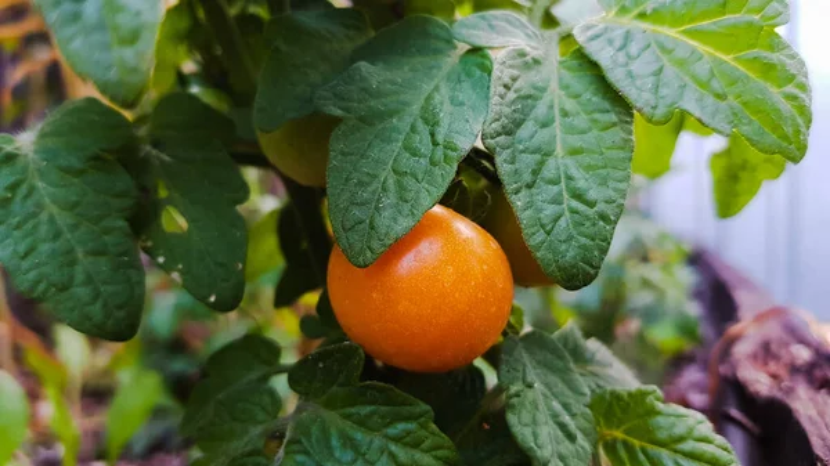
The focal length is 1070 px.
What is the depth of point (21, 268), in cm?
23.1
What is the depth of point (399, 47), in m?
0.239
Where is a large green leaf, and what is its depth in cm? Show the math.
Position in the image: (559, 154)
Edges: (526, 24), (587, 284)
Size in the image = √((587 − 526)² + (284 − 24)²) = 267 px
Actual size ≈ 5.3 cm
Distance = focal length × actual size / size in the image = 1070 × 5.3 / 267 = 21.2 cm
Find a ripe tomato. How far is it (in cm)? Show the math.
Position in the image: (426, 295)
Edges: (338, 320), (509, 273)
Size in the image = √((509 − 338)² + (320 − 273)²) = 177 px
Actual size ≈ 3.7 cm
Distance = focal length × actual size / size in the image = 1070 × 3.7 / 177 = 22.4 cm
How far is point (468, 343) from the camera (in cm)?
22.5
